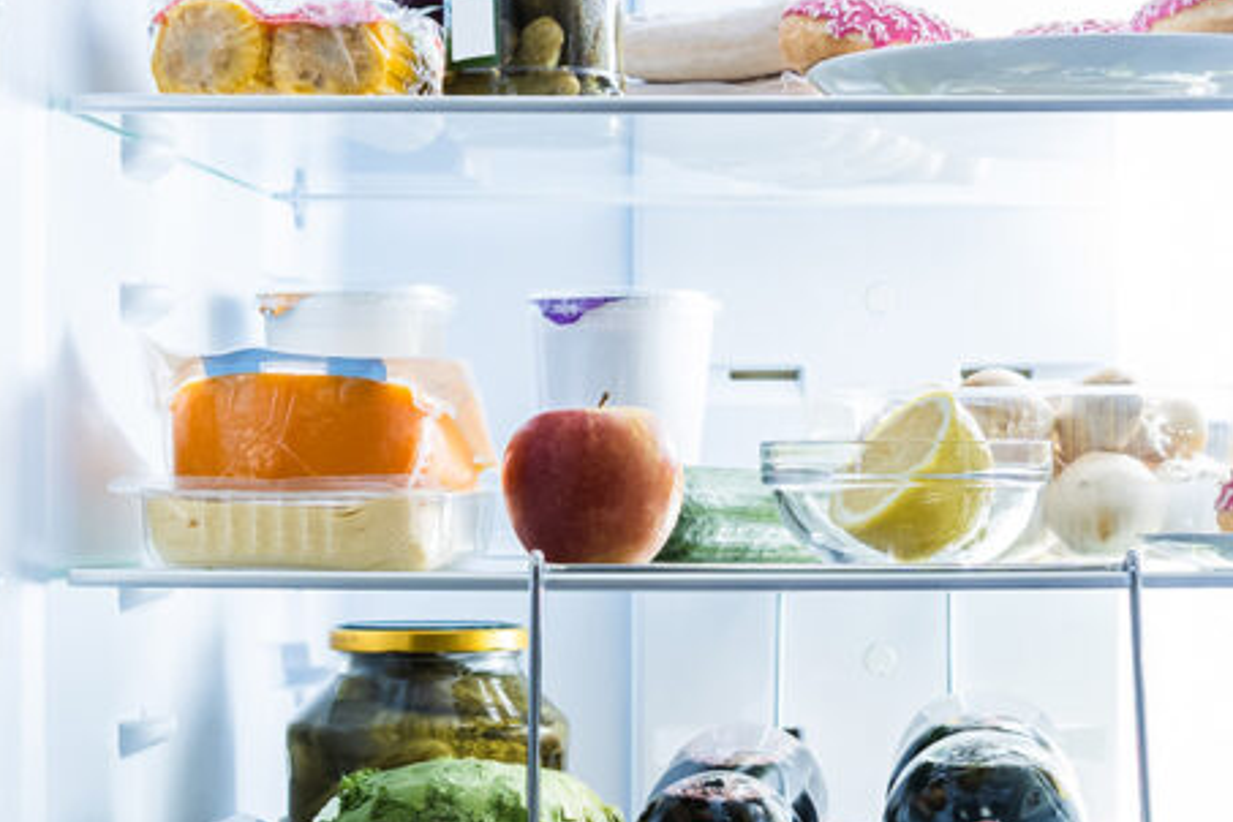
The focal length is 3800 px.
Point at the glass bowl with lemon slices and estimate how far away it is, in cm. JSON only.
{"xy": [913, 488], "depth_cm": 157.9}
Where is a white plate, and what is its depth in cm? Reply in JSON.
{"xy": [1130, 63], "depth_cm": 158.1}
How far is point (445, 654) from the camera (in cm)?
170.6
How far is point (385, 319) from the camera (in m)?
1.700
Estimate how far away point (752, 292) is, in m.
1.884
